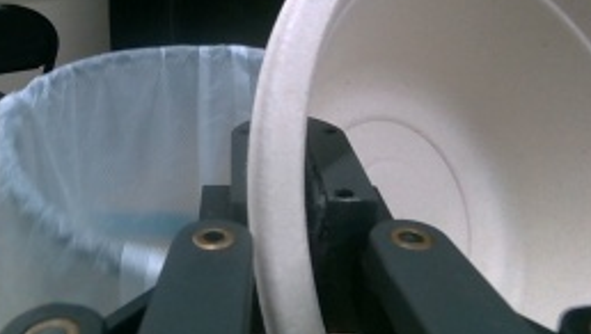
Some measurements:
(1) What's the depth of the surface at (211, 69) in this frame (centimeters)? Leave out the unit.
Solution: 33.0
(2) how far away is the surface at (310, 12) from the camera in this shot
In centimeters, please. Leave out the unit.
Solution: 9.0
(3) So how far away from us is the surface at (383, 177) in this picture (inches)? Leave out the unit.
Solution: 7.5
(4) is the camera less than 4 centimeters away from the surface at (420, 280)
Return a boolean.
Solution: false
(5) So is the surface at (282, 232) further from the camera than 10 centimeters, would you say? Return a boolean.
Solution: false
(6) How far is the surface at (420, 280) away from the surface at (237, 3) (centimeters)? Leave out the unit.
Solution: 126.7
